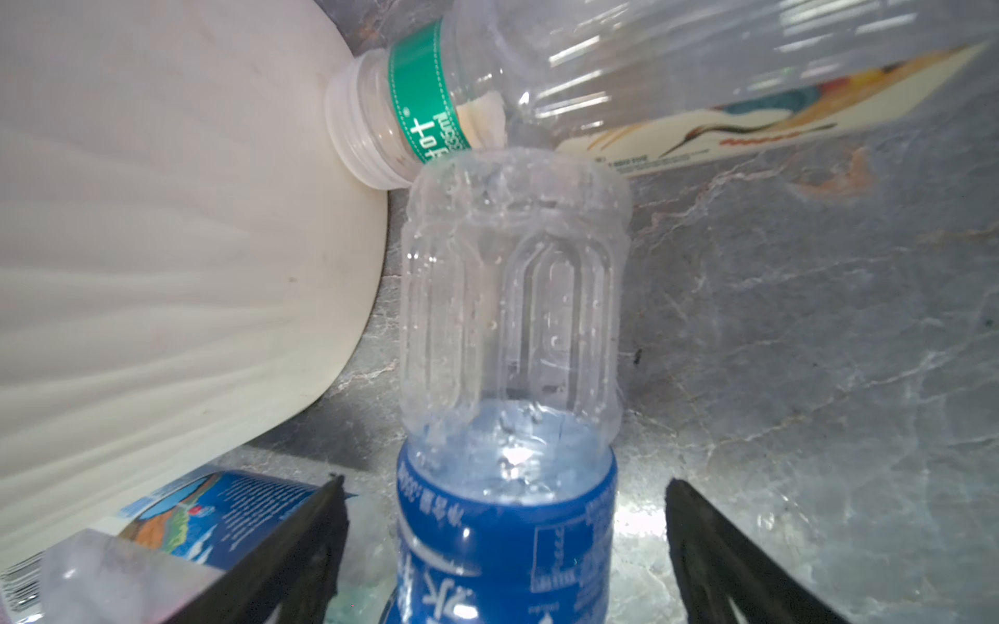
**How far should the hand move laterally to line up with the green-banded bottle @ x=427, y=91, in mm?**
left: 20 millimetres

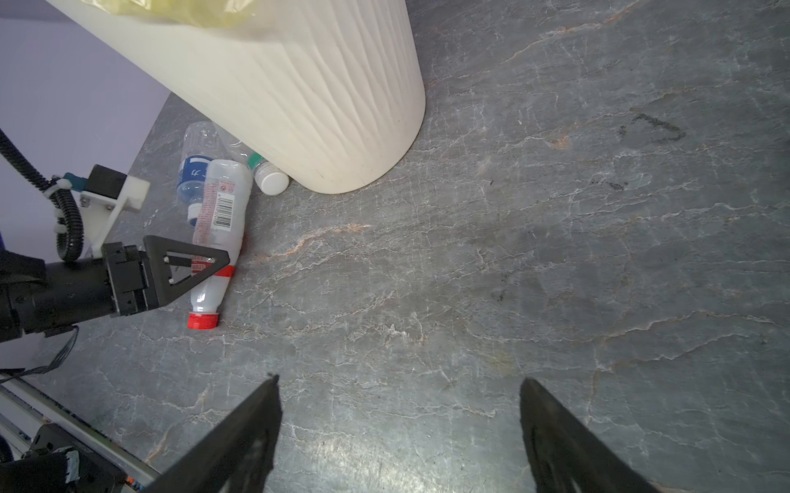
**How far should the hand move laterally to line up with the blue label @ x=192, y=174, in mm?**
left: 283 millimetres

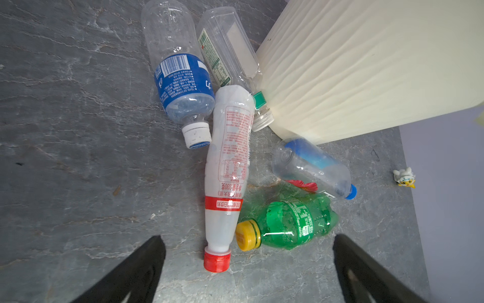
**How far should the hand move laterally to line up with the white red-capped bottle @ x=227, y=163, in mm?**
left: 18 millimetres

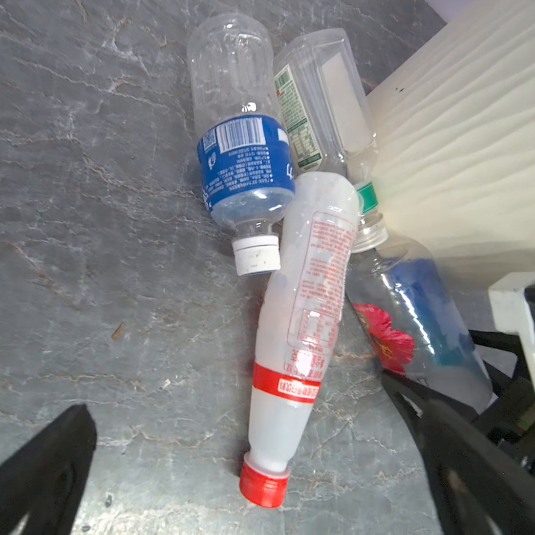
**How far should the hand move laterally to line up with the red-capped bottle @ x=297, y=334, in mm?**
right: 32 millimetres

